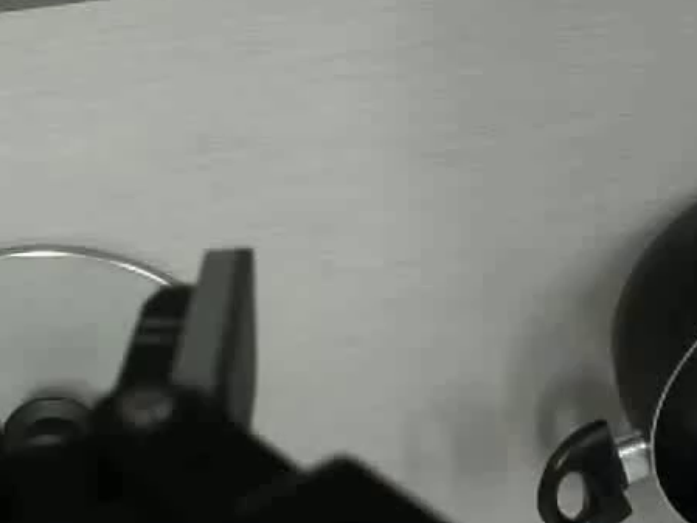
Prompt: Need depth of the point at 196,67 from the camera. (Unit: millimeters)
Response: That's 637 mm.

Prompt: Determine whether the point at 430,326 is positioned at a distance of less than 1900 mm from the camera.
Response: yes

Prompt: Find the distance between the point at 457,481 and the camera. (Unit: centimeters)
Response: Roughly 83.7 cm from the viewpoint.

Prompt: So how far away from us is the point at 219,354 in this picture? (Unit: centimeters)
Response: Approximately 12.9 cm.

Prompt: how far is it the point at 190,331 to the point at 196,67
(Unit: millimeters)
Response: They're about 521 mm apart.

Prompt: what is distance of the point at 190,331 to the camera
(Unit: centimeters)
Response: It's about 13.4 cm away.

